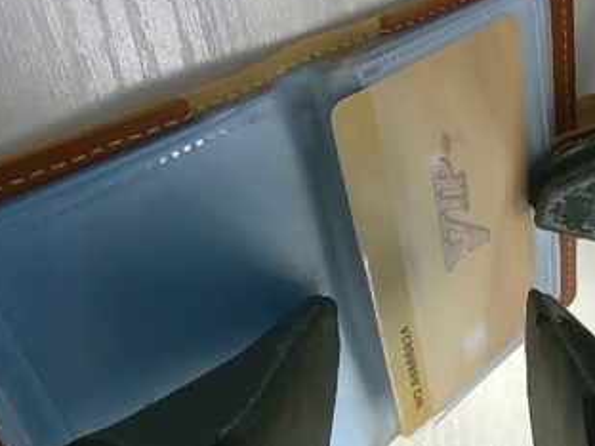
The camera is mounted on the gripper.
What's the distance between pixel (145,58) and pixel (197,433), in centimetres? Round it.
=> approximately 7 centimetres
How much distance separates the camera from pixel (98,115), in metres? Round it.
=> approximately 0.12 metres
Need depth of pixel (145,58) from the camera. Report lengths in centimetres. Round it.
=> approximately 12 centimetres
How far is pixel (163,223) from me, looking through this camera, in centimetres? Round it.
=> approximately 13 centimetres
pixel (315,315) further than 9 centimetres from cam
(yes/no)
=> yes
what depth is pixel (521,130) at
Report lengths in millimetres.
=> approximately 166 millimetres
